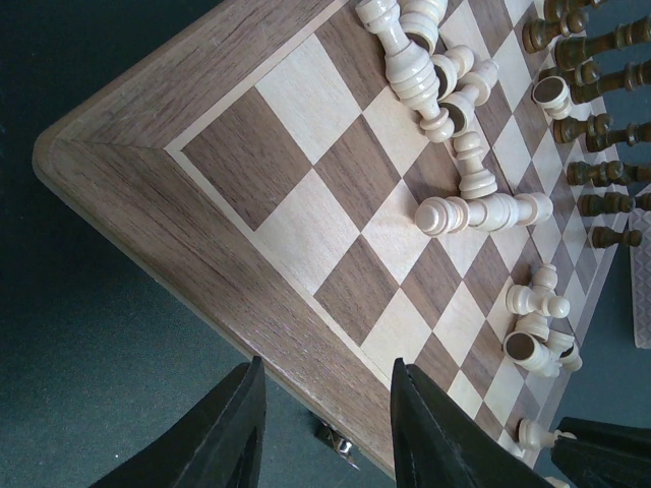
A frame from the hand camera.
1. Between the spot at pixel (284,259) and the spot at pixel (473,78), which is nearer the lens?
The spot at pixel (284,259)
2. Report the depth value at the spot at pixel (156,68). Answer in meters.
~0.099 m
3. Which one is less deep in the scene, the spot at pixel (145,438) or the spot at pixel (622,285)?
The spot at pixel (145,438)
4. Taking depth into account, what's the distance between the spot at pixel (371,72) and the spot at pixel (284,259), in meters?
~0.075 m
